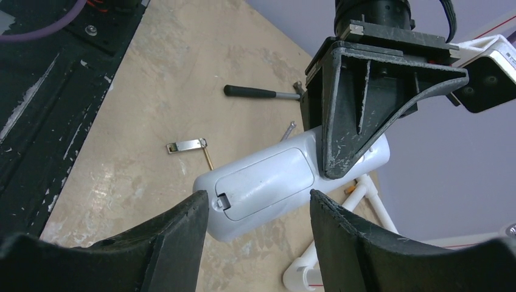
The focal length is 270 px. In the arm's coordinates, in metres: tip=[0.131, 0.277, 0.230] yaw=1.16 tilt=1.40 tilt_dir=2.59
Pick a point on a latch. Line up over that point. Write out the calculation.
Latch: at (222, 201)
Where the gripper would land: (246, 201)
Error right in the picture ~ -0.012 m
Error up in the picture ~ -0.001 m
Picture right, in the arm's axes = (cos(yaw), sin(yaw)) = (cos(1.16), sin(1.16)) = (0.399, 0.917)
Picture up, in the arm's axes = (-sin(yaw), cos(yaw)) = (-0.917, 0.399)
Move = error right * picture right + error up * picture up = -0.012 * (0.399, 0.917) + (-0.001) * (-0.917, 0.399) = (-0.004, -0.011) m
Target = tip + move = (0.131, 0.277) + (-0.004, -0.011) = (0.127, 0.266) m
Distance to move = sqrt((-0.004)**2 + (-0.011)**2) = 0.012 m
Lined up to begin with (within 0.02 m)? 0.012 < 0.02, so yes
